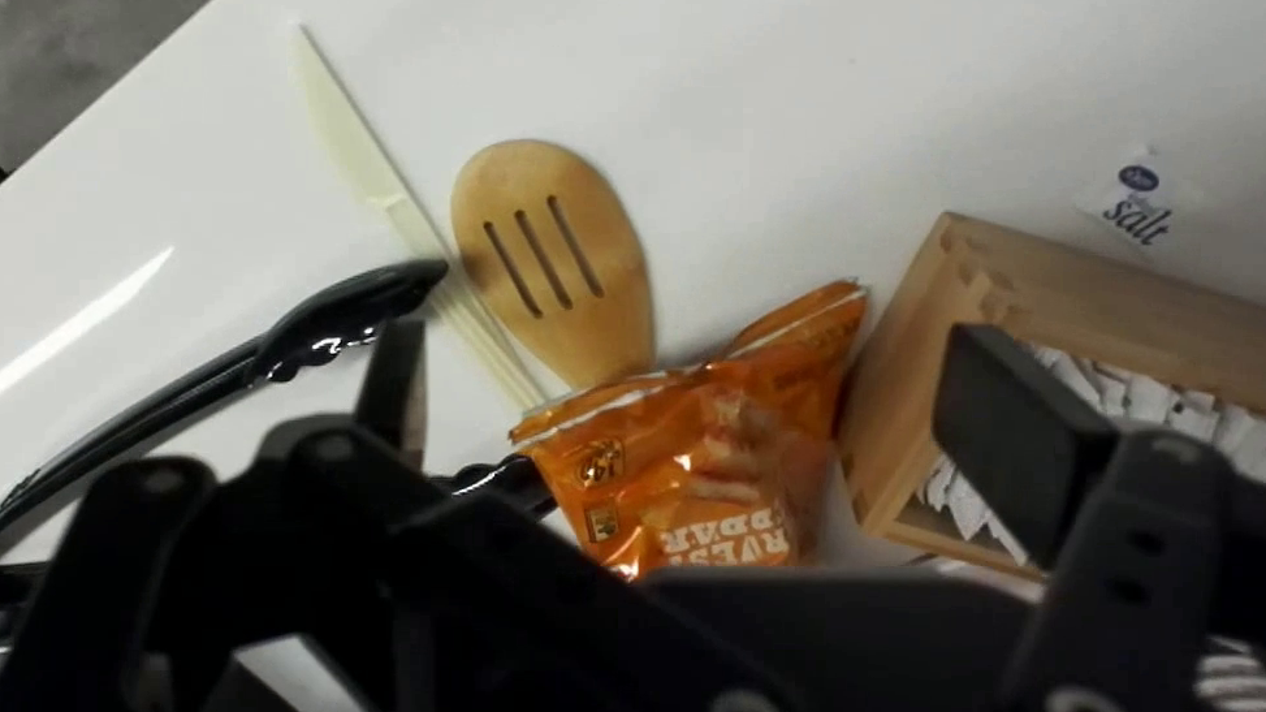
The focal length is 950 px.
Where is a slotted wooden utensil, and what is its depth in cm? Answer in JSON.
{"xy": [541, 227], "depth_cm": 32.0}
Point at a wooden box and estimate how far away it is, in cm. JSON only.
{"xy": [1074, 301], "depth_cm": 27.4}
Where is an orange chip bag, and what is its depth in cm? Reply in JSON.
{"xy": [681, 454], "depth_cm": 28.8}
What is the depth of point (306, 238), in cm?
34.0
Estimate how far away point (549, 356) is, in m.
0.346
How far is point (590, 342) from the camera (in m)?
0.339
